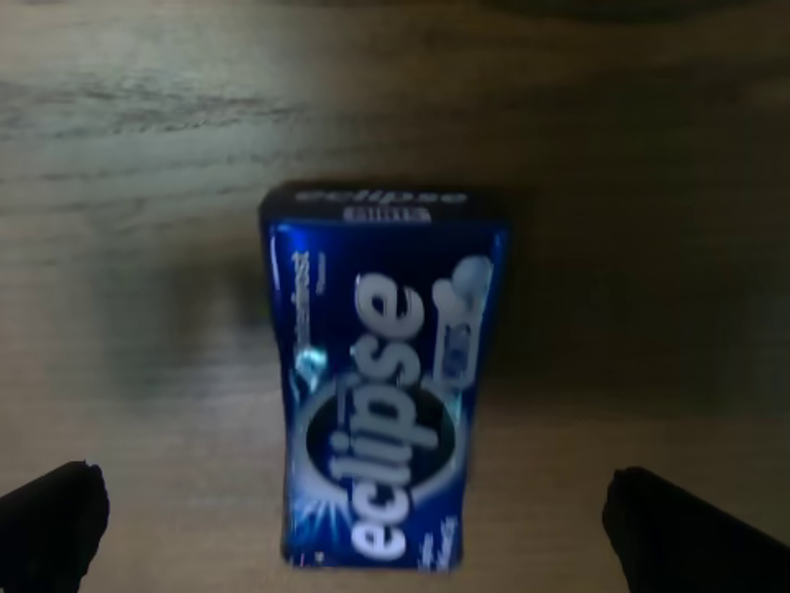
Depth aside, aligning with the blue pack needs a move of 0.3 centimeters right and 4.2 centimeters up.
